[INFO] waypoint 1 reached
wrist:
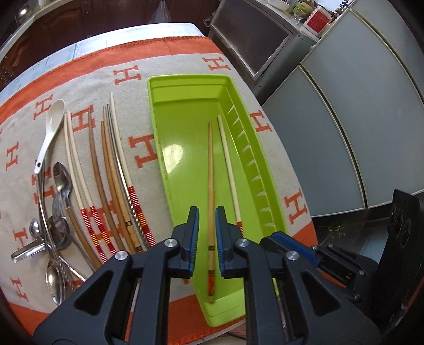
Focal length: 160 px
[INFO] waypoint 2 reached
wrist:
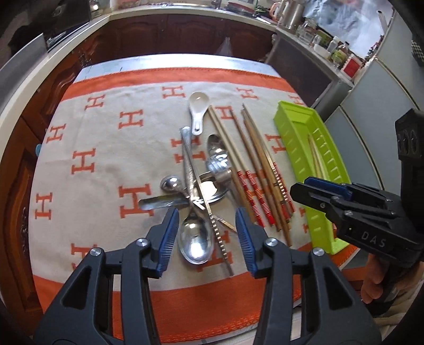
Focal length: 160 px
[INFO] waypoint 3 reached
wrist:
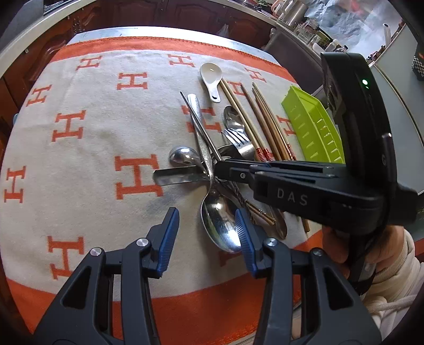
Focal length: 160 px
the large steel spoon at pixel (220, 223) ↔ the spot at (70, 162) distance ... 16.4 cm.
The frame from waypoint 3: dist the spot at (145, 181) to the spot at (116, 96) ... 12.7 cm.
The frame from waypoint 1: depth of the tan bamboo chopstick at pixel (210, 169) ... 20.6 cm.
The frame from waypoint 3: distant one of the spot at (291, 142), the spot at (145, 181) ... The spot at (291, 142).
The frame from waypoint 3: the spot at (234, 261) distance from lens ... 14.2 cm.
